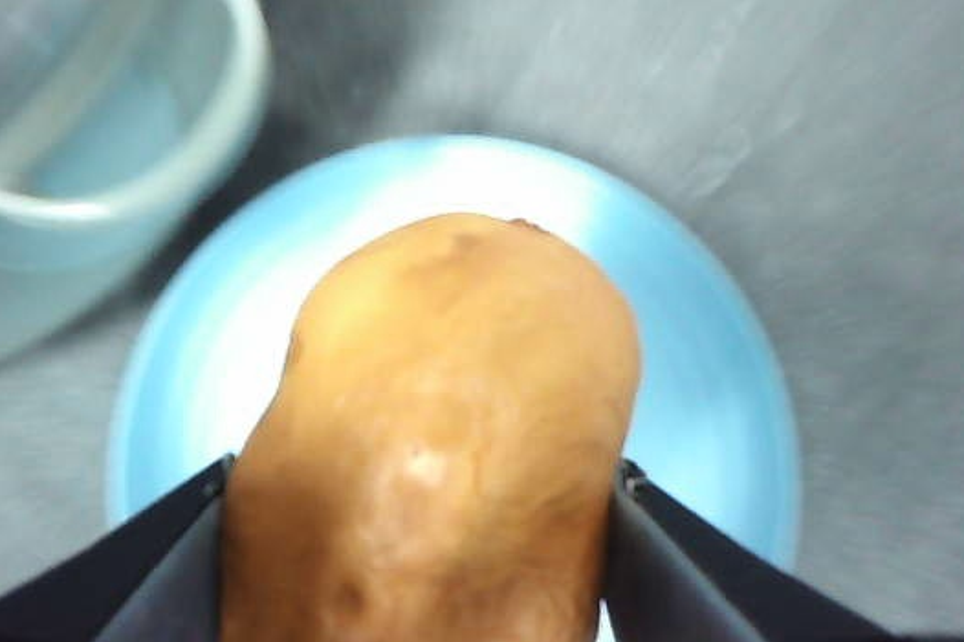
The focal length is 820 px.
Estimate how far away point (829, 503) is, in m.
0.274
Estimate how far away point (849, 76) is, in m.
0.293
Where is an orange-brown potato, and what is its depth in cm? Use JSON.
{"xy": [416, 498], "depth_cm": 9.2}
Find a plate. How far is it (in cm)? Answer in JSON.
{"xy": [710, 437], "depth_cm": 26.7}
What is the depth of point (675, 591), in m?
0.097
